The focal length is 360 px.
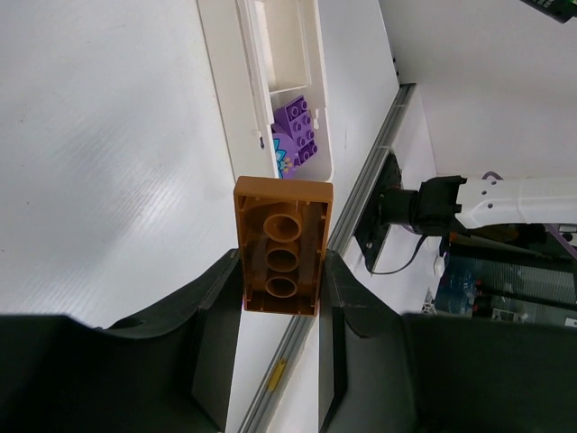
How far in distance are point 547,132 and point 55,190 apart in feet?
2.681

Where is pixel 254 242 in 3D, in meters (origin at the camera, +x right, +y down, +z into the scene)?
(-0.013, 0.008, 0.132)

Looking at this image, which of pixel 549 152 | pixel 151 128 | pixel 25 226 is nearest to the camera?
pixel 25 226

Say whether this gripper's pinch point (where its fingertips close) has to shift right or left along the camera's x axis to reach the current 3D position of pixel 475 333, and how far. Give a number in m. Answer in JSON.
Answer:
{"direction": "right", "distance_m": 0.024}

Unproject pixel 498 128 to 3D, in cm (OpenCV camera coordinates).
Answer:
(43.4, -18.9, 72.7)

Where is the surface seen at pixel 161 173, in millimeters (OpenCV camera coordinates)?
(-102, -37, 285)

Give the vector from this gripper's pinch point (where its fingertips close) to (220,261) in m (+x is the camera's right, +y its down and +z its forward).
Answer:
(-0.018, -0.002, -0.022)

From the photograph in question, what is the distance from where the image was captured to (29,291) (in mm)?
219

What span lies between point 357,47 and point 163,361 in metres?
0.555

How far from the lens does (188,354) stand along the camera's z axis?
3.05 inches

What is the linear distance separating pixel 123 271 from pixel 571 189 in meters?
0.508

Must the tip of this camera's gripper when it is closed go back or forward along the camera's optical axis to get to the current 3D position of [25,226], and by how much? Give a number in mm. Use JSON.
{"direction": "forward", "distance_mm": 65}

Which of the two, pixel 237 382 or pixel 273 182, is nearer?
pixel 273 182

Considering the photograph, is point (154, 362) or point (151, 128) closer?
point (154, 362)

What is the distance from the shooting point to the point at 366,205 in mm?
577

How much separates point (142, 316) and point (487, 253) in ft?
14.708

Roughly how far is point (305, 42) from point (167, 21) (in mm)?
132

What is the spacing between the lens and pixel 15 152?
0.206 meters

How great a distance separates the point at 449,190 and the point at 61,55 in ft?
1.638

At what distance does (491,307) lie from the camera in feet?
13.216

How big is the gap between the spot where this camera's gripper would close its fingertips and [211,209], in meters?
0.196

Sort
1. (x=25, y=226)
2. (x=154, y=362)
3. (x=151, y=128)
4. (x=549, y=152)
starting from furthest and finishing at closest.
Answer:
(x=549, y=152), (x=151, y=128), (x=25, y=226), (x=154, y=362)

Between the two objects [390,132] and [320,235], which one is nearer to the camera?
[320,235]

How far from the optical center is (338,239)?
0.538 metres

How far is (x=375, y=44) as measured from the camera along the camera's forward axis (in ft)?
1.881

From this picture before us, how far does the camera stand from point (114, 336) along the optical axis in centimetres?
4.6

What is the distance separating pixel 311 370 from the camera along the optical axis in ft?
1.650
